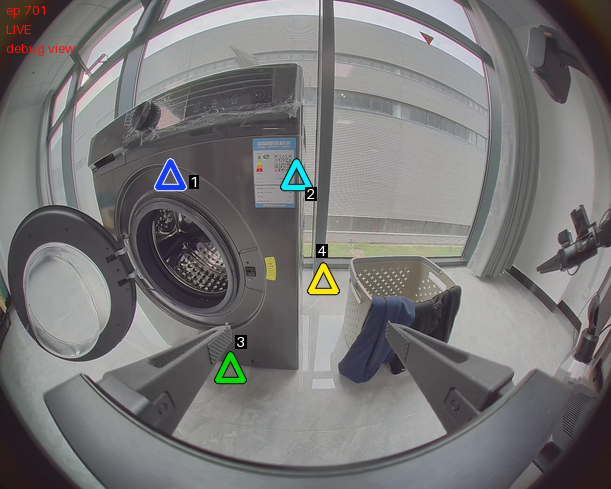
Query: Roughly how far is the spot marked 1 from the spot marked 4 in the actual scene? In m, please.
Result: Around 0.985 m, point to point.
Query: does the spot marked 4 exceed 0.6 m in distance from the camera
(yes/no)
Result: yes
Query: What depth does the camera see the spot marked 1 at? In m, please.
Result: About 0.243 m.
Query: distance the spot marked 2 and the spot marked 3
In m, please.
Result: About 0.705 m, straight-line.
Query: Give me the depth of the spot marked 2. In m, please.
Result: Depth: 0.244 m.
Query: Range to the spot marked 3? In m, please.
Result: About 0.515 m.
